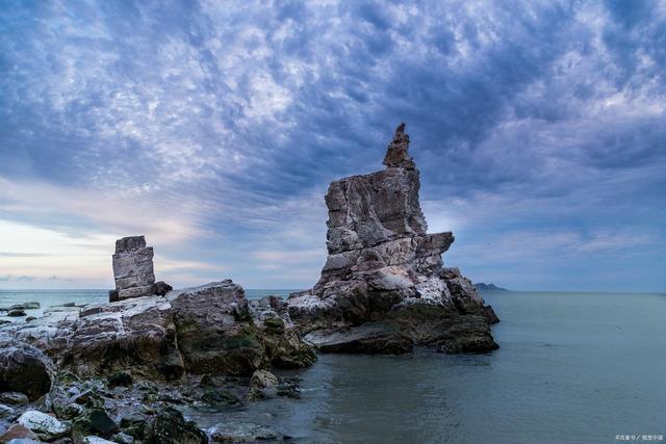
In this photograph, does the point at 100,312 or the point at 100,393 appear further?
the point at 100,312

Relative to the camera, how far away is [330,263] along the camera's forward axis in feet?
146

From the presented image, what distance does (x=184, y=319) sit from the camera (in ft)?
69.2

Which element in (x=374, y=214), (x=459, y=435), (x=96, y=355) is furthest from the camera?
(x=374, y=214)

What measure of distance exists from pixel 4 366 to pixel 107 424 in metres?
4.70

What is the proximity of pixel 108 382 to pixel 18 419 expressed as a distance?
6.00m

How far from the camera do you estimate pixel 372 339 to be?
3181 cm

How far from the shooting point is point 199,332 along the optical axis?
2100 cm

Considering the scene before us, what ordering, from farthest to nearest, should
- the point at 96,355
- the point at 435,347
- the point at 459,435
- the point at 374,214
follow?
the point at 374,214 > the point at 435,347 > the point at 96,355 > the point at 459,435

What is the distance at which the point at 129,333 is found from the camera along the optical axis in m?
18.4

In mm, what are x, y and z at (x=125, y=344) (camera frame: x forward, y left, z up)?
(18156, 8368, -4950)

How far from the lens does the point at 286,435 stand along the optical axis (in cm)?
1291

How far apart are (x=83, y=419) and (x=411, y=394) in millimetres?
12396

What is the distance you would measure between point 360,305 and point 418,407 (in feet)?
68.1

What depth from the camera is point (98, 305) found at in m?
21.1

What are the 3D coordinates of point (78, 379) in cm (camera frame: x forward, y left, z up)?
(1567, 885, -547)

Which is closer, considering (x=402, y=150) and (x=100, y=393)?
(x=100, y=393)

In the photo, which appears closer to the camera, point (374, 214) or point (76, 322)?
point (76, 322)

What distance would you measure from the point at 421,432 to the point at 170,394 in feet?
29.7

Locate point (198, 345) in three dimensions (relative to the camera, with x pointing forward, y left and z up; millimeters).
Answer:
(20609, 6166, -5666)

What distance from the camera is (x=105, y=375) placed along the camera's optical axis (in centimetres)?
1741

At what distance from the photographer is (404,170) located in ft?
158

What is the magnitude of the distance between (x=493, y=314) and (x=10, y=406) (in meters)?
54.9
